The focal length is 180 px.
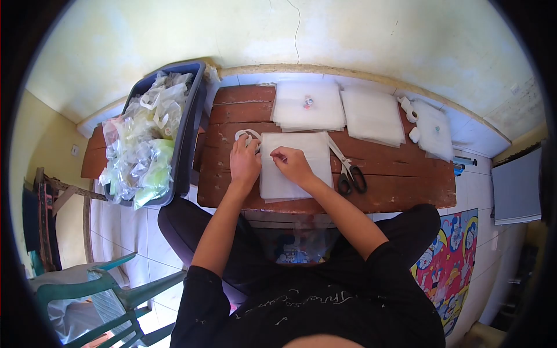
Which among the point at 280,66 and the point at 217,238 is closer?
the point at 217,238

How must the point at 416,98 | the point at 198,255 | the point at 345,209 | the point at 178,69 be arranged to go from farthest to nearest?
the point at 416,98, the point at 178,69, the point at 345,209, the point at 198,255

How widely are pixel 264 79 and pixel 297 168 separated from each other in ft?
1.225

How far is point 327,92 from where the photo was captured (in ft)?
1.778

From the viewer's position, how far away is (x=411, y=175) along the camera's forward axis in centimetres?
48.8

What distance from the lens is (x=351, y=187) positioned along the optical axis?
485 mm

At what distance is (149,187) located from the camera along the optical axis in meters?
0.338

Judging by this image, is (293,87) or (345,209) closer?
(345,209)

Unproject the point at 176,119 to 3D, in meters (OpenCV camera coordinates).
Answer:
(-0.285, -0.168, 0.403)

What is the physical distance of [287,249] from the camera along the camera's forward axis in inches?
29.34

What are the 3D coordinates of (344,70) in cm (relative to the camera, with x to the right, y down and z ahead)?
(22.6, -39.3, 51.4)

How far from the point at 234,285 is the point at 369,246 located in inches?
13.47

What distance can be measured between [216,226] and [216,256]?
0.065 metres

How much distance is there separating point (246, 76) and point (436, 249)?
1.311 m

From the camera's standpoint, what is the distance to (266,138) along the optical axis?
533mm

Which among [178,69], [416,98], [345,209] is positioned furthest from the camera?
[416,98]

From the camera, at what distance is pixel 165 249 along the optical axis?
761 millimetres

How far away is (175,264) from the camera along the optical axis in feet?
2.421

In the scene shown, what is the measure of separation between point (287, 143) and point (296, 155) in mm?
112

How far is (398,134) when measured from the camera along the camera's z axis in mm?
501

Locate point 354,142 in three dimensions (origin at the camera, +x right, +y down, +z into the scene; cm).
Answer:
(22.9, -11.8, 51.1)

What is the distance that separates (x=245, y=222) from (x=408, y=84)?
90.1 cm
